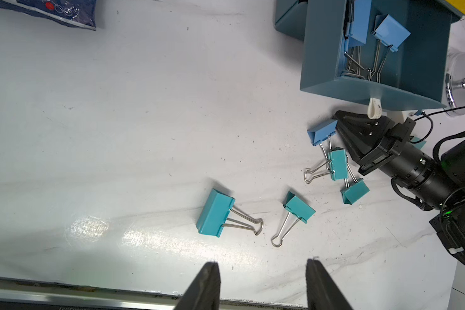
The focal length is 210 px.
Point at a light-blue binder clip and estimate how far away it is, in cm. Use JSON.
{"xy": [218, 208], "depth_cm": 27.2}
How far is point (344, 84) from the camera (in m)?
0.209
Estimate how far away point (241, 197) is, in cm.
30.5
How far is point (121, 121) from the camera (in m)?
0.237
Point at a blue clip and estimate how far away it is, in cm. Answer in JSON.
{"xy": [389, 32], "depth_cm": 28.7}
